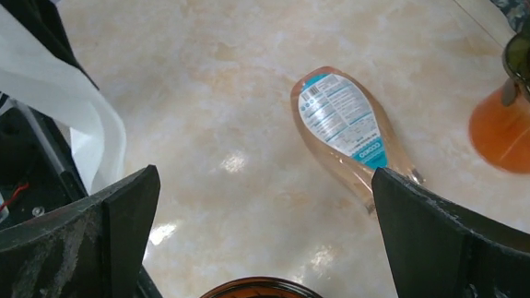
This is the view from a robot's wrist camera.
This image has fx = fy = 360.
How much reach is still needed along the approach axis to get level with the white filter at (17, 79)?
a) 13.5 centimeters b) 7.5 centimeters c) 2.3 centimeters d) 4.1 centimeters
c
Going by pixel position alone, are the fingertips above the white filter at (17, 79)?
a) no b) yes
a
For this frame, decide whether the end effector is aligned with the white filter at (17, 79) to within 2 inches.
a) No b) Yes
a
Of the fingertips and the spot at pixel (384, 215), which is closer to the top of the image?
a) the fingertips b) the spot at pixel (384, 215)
a
